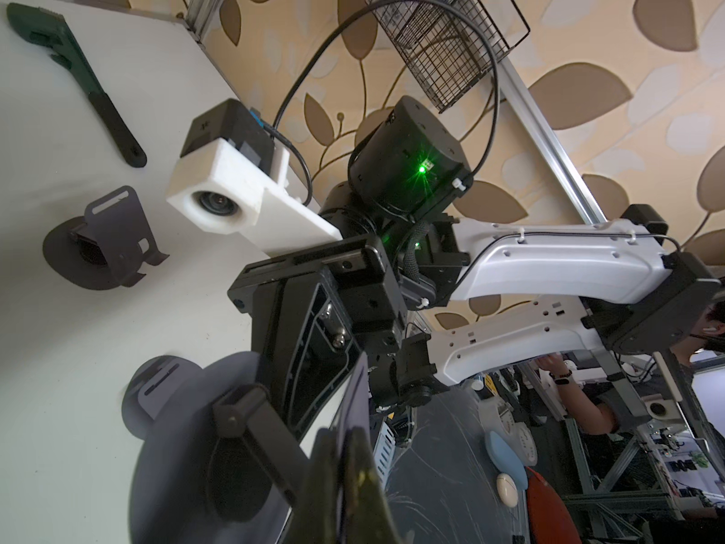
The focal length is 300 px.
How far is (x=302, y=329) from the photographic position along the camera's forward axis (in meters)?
0.15

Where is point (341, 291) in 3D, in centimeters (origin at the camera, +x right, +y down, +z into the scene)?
(-1.3, 1.1, 17.7)

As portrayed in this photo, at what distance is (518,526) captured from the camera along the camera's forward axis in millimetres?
700

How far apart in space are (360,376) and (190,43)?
0.76 metres

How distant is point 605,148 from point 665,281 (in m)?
0.36

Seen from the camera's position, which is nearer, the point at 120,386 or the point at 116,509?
the point at 116,509

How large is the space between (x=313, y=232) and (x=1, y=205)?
347mm

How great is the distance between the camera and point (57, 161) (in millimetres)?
329

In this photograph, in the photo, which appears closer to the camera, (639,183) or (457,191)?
(457,191)

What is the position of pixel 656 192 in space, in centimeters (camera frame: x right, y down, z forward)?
(50.6, -12.9, 56.0)

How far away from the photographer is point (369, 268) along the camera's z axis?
0.17 metres

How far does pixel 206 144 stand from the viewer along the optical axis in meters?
0.12

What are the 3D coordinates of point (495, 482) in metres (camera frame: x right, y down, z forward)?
(0.299, 0.446, 0.710)

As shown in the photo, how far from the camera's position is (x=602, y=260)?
29.5 centimetres

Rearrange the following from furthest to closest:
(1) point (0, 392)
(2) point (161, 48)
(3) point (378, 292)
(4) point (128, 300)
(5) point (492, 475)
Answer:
(5) point (492, 475) > (2) point (161, 48) > (4) point (128, 300) > (1) point (0, 392) > (3) point (378, 292)

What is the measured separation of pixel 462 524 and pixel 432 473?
0.337 ft

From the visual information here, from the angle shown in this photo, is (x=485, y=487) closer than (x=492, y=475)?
Yes

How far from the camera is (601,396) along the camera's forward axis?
110.8 centimetres

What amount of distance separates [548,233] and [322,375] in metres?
0.26

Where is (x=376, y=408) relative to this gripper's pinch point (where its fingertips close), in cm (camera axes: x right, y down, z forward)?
(2.8, 16.0, 40.9)

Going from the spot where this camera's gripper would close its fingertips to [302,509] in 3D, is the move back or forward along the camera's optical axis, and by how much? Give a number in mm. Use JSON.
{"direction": "back", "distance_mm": 33}

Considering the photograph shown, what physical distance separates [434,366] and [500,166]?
403 mm

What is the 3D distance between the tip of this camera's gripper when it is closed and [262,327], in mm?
82

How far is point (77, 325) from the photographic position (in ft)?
0.93

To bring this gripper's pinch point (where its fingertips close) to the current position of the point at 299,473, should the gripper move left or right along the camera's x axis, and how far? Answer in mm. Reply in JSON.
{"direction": "left", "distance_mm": 18}

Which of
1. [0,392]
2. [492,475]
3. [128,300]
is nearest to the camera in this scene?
[0,392]

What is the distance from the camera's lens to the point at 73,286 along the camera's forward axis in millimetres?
292
